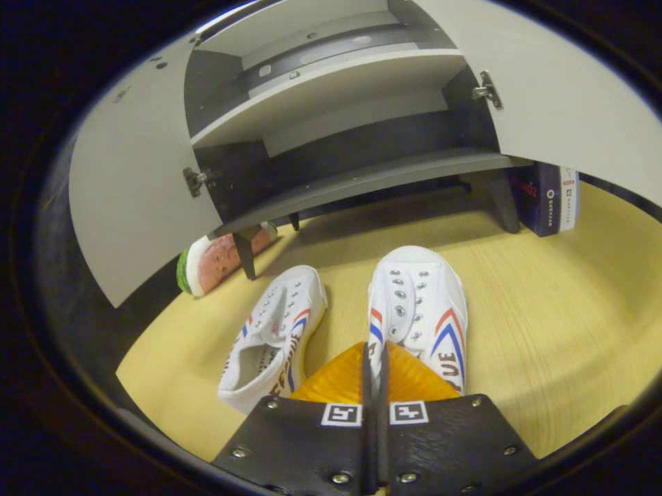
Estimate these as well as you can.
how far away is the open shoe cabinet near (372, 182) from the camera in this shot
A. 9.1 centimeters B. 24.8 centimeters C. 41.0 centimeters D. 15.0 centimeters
B

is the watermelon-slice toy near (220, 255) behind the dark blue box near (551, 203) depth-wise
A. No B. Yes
B

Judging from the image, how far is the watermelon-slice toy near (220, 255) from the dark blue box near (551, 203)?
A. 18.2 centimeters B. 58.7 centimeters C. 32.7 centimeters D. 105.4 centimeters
B

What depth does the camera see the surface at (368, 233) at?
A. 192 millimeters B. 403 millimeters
B

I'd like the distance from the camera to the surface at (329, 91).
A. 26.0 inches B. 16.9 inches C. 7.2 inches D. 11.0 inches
D

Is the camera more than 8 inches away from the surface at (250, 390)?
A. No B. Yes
A

